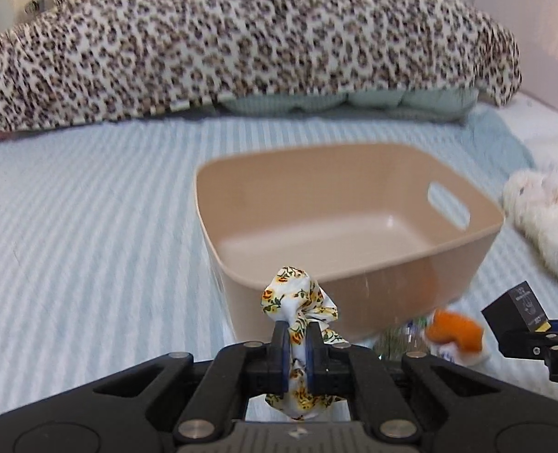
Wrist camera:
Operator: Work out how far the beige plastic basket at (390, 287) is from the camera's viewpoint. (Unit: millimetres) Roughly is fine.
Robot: roughly 256 mm
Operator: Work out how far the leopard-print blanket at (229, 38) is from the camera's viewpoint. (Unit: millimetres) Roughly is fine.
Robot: roughly 601 mm
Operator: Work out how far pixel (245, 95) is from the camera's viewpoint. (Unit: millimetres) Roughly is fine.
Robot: roughly 684 mm
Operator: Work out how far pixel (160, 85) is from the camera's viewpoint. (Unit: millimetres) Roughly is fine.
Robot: roughly 632 mm
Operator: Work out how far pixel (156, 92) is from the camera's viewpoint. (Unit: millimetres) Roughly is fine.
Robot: roughly 639 mm
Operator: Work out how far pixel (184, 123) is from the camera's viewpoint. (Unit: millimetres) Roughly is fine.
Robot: roughly 665 mm
